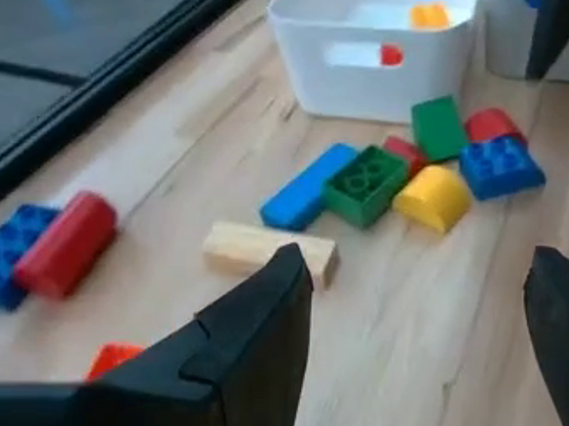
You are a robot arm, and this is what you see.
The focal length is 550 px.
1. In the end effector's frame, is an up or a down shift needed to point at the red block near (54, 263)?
down
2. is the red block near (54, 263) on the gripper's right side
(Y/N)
N
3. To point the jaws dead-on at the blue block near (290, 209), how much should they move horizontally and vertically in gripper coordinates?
5.6 centimeters left, 7.2 centimeters down
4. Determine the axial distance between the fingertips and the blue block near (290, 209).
roughly 20.6 centimeters
